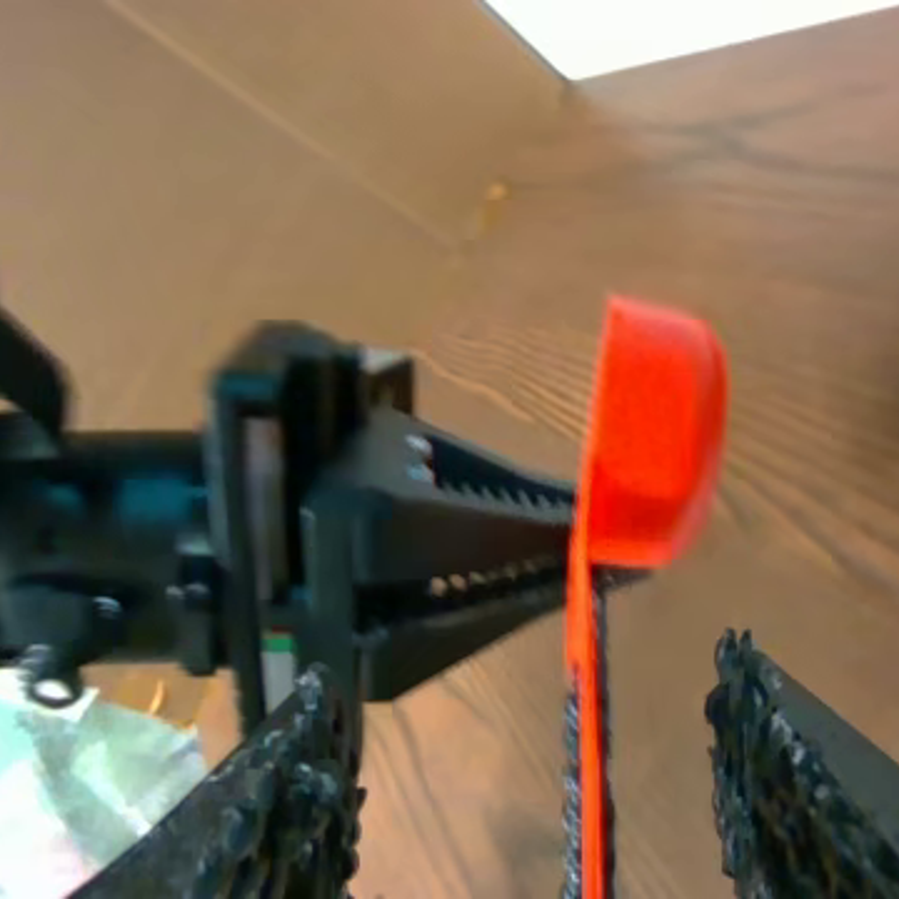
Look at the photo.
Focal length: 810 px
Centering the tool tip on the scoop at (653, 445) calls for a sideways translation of three centimetres right.
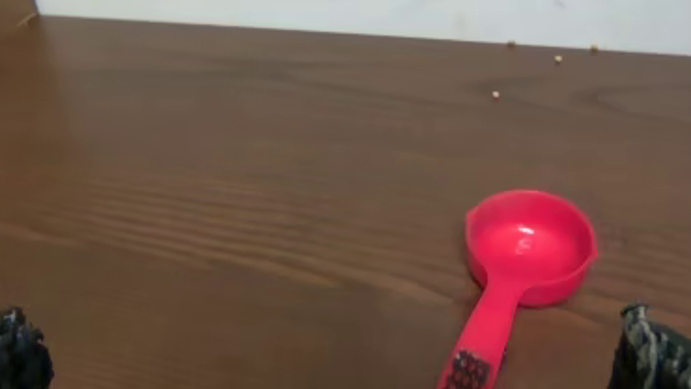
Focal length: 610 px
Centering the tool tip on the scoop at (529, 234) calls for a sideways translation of eleven centimetres right.
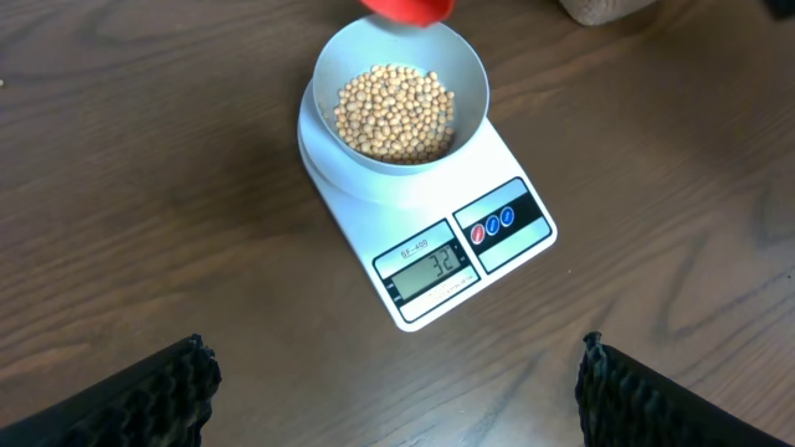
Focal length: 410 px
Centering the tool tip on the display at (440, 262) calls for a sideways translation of three centimetres right.
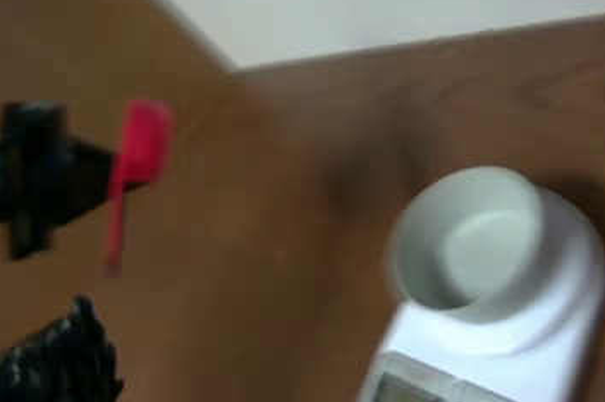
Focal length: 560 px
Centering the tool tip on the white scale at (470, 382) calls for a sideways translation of seven centimetres right.
